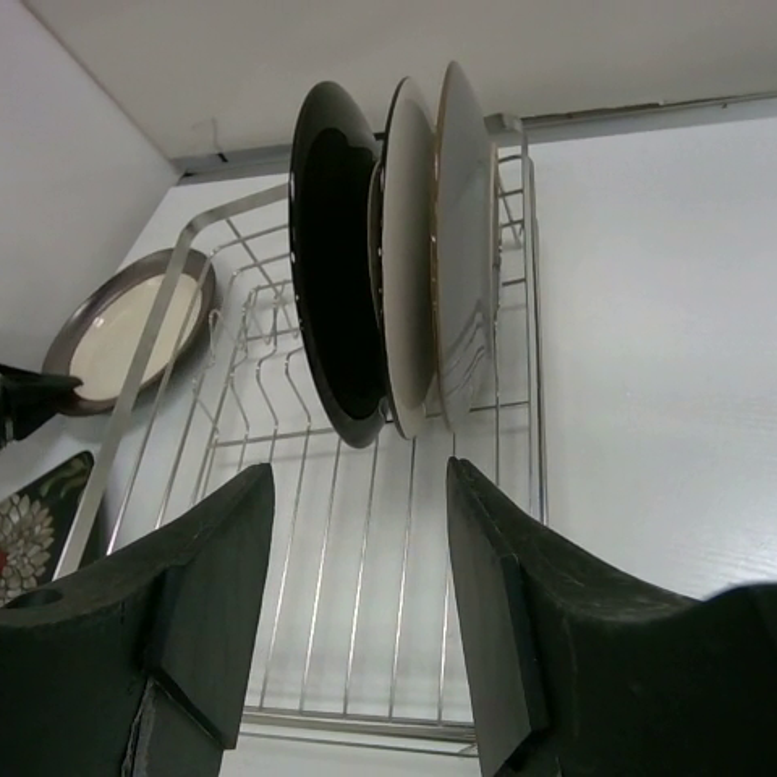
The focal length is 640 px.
Input: Give the horizontal offset in the image from the fingertips to the rack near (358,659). Give it in mm.
Output: left: 9
Input: Robot, how far forward along the approach axis is the rack from your fingertips (mm)?
Output: 47
